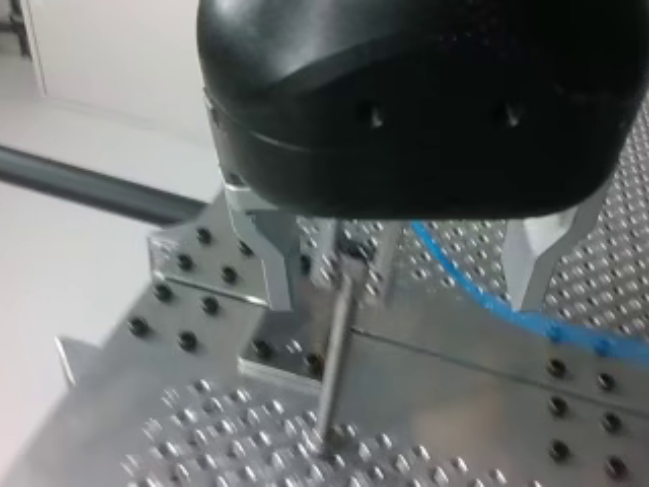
nearer the camera? the spot at pixel (39, 106) or the spot at pixel (566, 262)
the spot at pixel (566, 262)
Do you think the spot at pixel (80, 203) or the spot at pixel (495, 364) is closer to the camera?
the spot at pixel (495, 364)
distance from camera to the spot at pixel (179, 439) in inches?
12.4 in
What's the depth of the spot at pixel (86, 323) in this frame in inches?
50.0 in
In this photo, does the spot at pixel (433, 291) lie less than 27 in from the point the shot was taken from? Reply YES or NO.
YES
Between the spot at pixel (495, 364) and the spot at pixel (39, 106), how far is it in inches?
69.8 in
